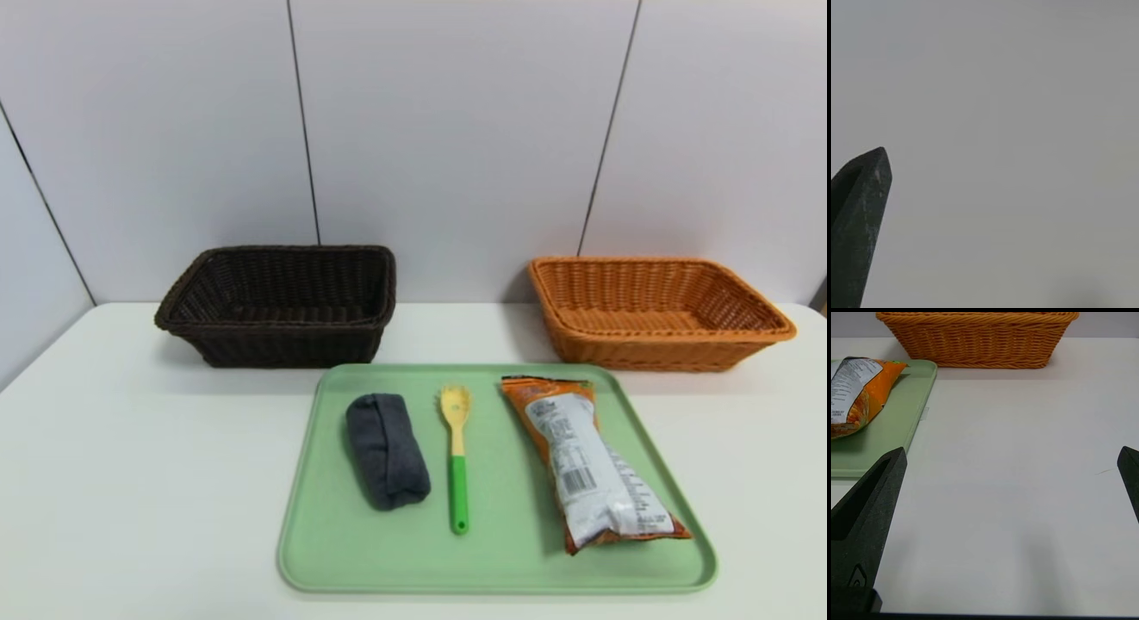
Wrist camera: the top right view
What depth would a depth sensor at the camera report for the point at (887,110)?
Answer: 301 millimetres.
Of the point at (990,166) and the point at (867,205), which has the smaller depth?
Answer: The point at (867,205).
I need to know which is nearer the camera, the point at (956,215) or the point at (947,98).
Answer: The point at (956,215).
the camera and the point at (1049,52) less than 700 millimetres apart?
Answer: Yes.
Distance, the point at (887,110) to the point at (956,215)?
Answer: 93 millimetres.
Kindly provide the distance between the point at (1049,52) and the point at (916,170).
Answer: 125 millimetres.
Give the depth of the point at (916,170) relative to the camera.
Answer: 262 millimetres.
